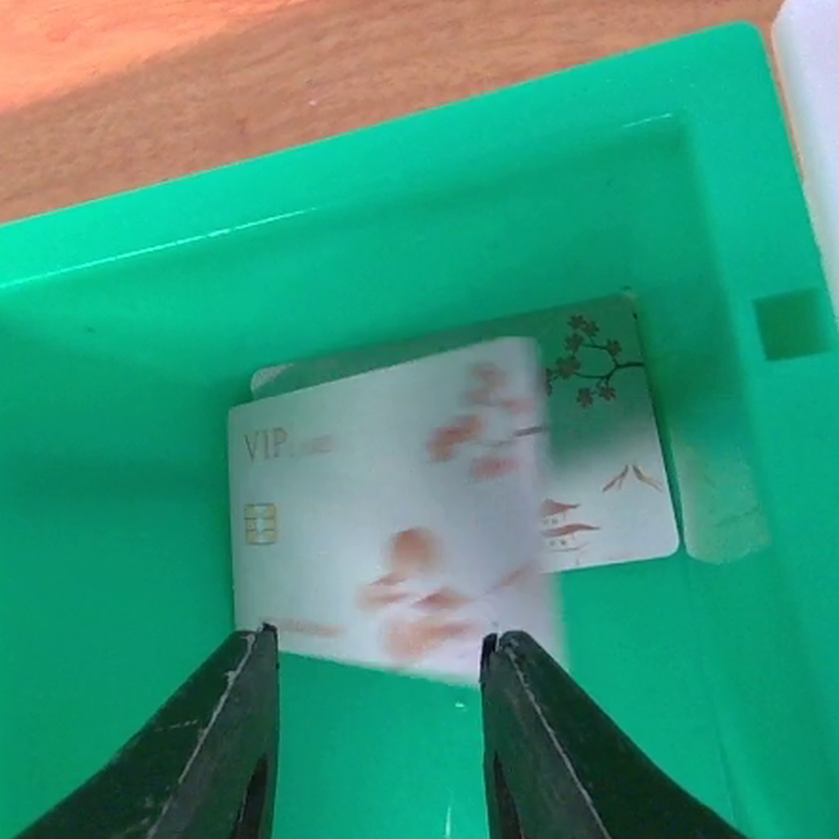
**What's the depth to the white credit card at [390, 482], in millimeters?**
That's 161 mm.

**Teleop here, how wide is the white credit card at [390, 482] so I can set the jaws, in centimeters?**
Best guess: 6.8 cm.

